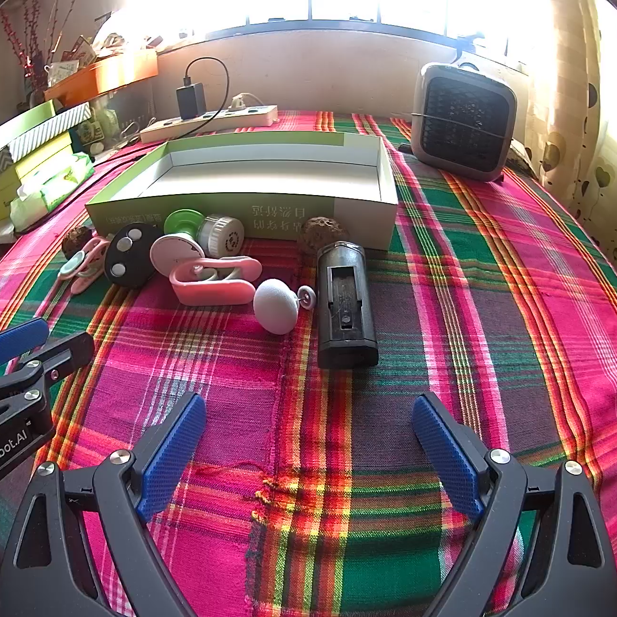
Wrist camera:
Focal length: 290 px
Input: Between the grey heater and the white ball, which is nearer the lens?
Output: the white ball
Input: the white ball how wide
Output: about 2.4 cm
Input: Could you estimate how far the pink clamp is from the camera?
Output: about 14.0 cm
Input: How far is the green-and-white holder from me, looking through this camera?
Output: about 16.1 cm
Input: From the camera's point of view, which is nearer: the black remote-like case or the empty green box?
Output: the black remote-like case
